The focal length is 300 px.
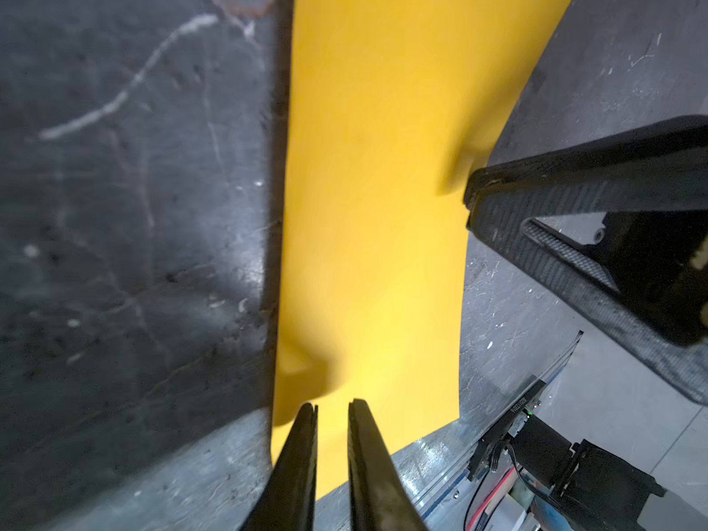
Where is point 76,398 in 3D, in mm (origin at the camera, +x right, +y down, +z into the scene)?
(-57, 26, 58)

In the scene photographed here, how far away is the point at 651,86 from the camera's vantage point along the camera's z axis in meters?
0.244

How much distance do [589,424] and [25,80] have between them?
863mm

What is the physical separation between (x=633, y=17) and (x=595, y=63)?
0.040 meters

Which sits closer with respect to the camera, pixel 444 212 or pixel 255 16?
pixel 255 16

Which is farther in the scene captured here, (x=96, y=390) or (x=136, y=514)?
(x=136, y=514)

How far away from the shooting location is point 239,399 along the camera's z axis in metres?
0.089

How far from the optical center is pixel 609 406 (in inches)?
24.51

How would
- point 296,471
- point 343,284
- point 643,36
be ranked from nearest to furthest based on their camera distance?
point 296,471, point 343,284, point 643,36

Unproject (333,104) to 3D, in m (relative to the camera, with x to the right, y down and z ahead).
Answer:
(-0.005, -0.035, 0.067)

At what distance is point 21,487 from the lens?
0.192ft

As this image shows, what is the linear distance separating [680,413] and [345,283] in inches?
29.80

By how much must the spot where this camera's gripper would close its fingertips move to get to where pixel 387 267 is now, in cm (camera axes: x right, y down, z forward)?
(1.9, -4.7, 1.0)

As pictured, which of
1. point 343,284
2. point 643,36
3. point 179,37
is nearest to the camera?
point 179,37

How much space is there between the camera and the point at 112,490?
0.239ft

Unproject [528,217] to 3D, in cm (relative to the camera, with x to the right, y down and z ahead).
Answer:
(5.2, -1.4, 9.2)

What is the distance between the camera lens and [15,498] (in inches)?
2.31

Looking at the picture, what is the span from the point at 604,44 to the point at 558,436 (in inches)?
16.62

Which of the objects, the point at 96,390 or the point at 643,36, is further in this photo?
the point at 643,36

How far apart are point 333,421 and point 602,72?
219 mm

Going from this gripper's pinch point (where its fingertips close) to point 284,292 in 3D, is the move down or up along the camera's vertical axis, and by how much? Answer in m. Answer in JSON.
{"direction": "up", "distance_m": 0.040}

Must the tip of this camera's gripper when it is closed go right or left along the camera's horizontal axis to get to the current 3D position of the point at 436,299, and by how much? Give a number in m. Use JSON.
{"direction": "right", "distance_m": 0.044}

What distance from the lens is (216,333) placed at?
7.4 centimetres

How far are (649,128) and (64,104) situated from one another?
0.161 m

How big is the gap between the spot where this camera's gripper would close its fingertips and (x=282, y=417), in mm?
20

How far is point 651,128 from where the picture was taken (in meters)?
0.107

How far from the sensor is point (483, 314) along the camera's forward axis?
0.198 m
